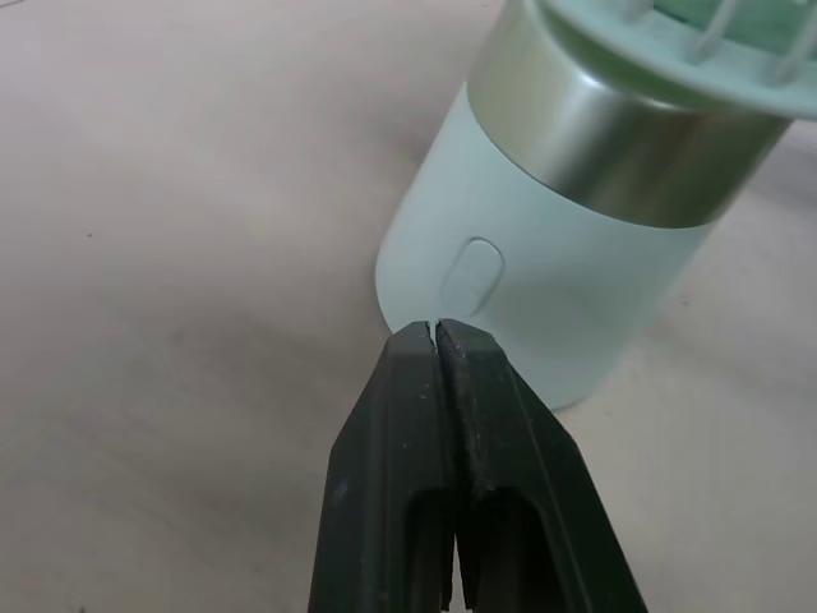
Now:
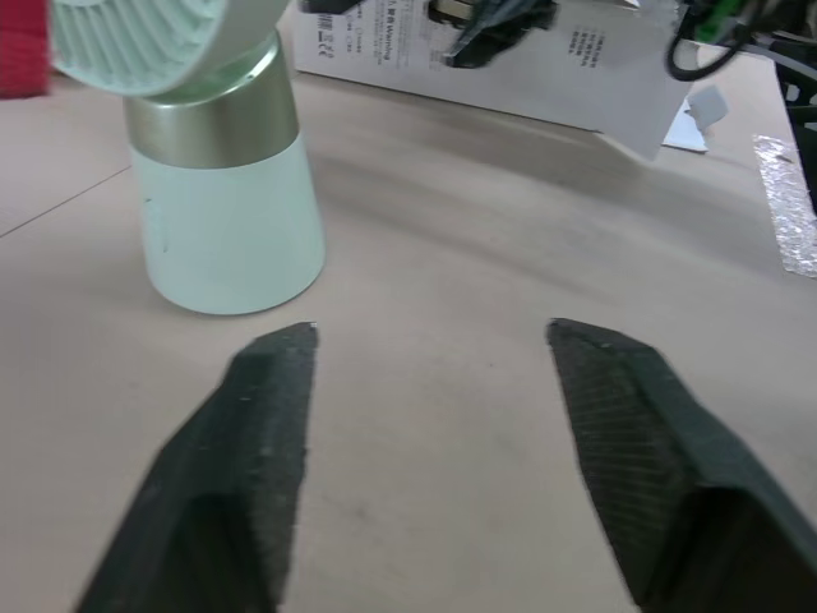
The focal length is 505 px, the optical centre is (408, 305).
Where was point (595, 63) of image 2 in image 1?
out of view
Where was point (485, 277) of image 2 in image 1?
hidden
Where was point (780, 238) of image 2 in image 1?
out of view
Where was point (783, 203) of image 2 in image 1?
out of view
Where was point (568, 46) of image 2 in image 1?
out of view
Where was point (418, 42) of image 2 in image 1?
out of view
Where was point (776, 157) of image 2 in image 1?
out of view
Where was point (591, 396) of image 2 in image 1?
on the gripper
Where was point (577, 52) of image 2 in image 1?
out of view
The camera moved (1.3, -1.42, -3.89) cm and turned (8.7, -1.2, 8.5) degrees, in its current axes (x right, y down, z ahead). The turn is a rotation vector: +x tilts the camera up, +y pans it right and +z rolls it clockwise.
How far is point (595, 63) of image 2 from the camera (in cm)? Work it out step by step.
In image 1: out of view, so can't triangulate
Depth ≈ 35.0 cm
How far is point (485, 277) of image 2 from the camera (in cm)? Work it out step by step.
In image 1: hidden, so can't triangulate
Depth ≈ 24.9 cm
